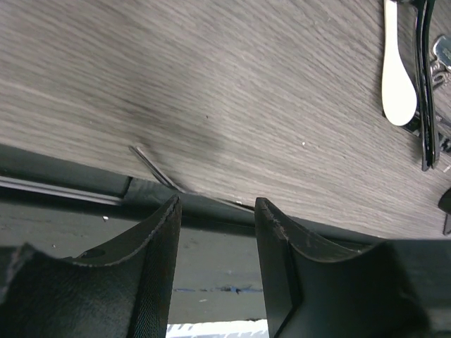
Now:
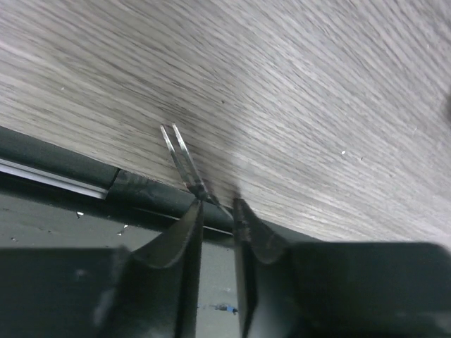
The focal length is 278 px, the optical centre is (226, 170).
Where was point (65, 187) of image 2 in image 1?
[90, 199]
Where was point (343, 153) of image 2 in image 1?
[303, 144]
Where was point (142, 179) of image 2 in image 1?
[150, 184]
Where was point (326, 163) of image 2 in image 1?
[292, 153]
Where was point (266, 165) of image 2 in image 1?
[245, 161]
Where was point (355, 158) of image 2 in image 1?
[314, 147]
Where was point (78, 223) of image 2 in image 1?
[104, 226]
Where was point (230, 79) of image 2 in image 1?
[211, 100]
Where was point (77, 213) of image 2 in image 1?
[104, 218]
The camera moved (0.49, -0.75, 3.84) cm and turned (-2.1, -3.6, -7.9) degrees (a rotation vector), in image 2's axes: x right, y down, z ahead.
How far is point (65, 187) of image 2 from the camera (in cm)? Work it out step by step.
Match in image 1: (90, 199)
Lens distortion: small
Corrected for the turn = (90, 199) rotated by (2.1, 3.6, 7.9) degrees = (109, 171)
Parallax in x = 109 − 65 = 44 px
Pixels from centre = 109 − 226 = -117 px
Depth = (focal length × move right − pixels from centre × move ahead) ÷ parallax = (278 × 0.49 − (-117) × 3.84) ÷ 44 = (136.22 − (-449.28)) ÷ 44 = 585.5 ÷ 44 = 13.3 cm
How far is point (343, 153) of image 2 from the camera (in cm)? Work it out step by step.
Match in image 1: (303, 144)
Lens distortion: small
Corrected for the turn = (303, 144) rotated by (2.1, 3.6, 7.9) degrees = (326, 145)
Parallax in x = 326 − 343 = -17 px
Pixels from centre = 326 − 226 = 100 px
Depth = (focal length × move right − pixels from centre × move ahead) ÷ parallax = (278 × 0.49 − 100 × 3.84) ÷ (-17) = (136.22 − 384) ÷ (-17) = -247.78 ÷ (-17) = 14.6 cm
